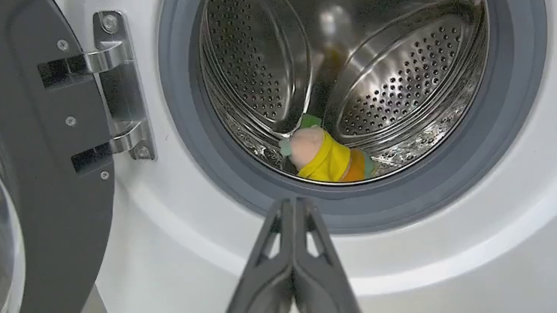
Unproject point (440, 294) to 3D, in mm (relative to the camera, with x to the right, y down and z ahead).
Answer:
(195, 166, 415)

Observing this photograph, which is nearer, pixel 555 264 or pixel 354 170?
pixel 555 264

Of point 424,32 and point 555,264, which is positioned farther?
point 424,32

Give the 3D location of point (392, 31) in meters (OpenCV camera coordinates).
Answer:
(0.196, -0.214, 0.664)

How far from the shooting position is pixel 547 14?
12.13 inches

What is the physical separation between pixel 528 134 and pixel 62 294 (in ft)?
1.52

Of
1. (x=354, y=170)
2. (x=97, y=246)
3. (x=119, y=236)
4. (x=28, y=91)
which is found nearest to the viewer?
(x=28, y=91)

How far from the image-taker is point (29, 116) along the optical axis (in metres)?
0.29

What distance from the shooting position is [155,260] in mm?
449

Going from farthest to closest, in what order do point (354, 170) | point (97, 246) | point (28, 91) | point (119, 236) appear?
point (354, 170) > point (119, 236) > point (97, 246) > point (28, 91)

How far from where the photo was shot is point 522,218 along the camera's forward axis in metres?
0.38

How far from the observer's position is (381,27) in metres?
0.66

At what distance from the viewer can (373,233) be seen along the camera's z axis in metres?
0.41

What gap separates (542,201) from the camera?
14.32 inches

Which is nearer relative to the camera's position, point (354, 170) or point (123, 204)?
point (123, 204)

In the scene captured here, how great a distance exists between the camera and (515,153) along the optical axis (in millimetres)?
357

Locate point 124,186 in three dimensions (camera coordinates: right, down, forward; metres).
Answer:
(-0.168, 0.034, 0.412)

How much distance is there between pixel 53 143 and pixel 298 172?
12.15 inches

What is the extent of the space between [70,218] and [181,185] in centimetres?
12.1

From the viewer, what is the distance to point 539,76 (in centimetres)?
32.3

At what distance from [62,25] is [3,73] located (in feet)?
0.19

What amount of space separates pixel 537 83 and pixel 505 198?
12.1cm

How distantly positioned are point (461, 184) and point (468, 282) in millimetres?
127
